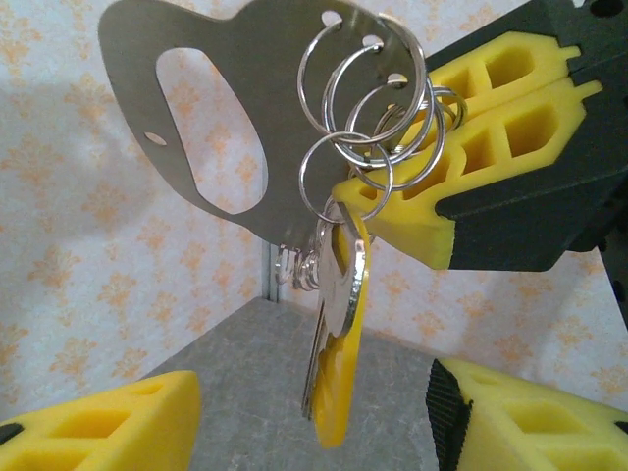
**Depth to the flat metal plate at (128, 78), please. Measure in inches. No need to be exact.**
4 in or so.

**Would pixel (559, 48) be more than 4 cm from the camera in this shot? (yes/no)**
yes

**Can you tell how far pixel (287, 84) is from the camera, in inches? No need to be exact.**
I'd say 3 in.

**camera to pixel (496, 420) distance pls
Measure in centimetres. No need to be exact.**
That's 6 cm.

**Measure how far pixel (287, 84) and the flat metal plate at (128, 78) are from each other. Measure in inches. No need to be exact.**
Estimated: 2 in.

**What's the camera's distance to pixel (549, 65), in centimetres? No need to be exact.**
I'd say 9 cm.

